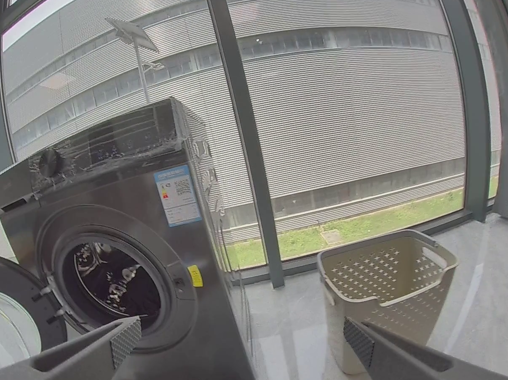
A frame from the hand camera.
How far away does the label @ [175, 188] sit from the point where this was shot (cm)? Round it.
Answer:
40 centimeters
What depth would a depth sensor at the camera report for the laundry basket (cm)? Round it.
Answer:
67 centimeters
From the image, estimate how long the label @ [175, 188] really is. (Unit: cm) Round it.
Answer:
11 centimeters
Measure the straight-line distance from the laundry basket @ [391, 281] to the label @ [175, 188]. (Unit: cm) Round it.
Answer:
79 centimeters
